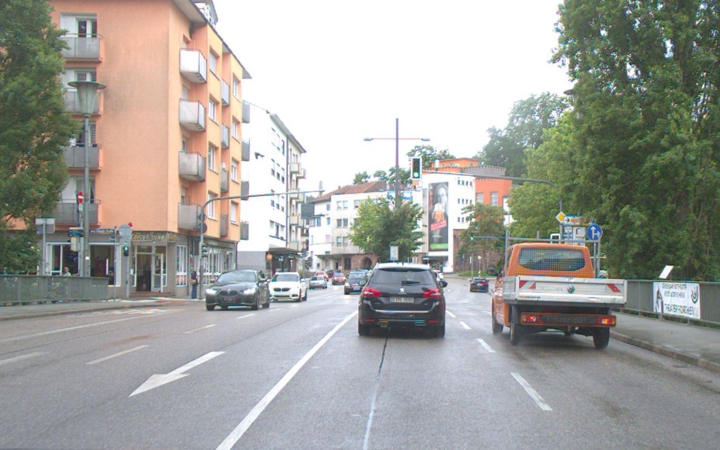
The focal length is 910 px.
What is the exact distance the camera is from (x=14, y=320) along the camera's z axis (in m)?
23.3

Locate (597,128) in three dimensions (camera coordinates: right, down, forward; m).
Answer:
(9.95, -3.88, 37.91)

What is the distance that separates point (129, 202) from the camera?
170ft

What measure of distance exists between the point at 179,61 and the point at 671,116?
29.6 meters

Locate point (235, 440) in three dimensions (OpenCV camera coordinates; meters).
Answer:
(-1.03, 1.71, 7.61)

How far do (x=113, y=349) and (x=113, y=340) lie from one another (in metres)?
1.87

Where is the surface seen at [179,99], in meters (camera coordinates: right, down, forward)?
(-10.39, -6.93, 53.99)

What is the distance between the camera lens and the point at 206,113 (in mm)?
57057

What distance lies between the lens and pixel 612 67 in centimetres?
4197

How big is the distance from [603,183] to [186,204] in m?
26.2

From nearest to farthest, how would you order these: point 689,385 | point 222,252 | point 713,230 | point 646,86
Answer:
point 689,385
point 646,86
point 713,230
point 222,252

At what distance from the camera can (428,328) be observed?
63.8 ft

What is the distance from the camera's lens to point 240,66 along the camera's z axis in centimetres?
6790

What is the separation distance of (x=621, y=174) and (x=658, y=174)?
2742mm

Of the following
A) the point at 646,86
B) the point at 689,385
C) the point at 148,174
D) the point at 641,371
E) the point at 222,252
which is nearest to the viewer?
the point at 689,385

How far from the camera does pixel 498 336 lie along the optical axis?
1776 centimetres

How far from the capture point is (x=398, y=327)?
1951 centimetres

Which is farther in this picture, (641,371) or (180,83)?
(180,83)

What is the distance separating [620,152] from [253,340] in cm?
2651

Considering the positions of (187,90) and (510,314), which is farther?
(187,90)

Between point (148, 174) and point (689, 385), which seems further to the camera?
point (148, 174)

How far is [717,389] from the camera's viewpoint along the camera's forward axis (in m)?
10.6

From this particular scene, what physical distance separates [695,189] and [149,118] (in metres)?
29.5
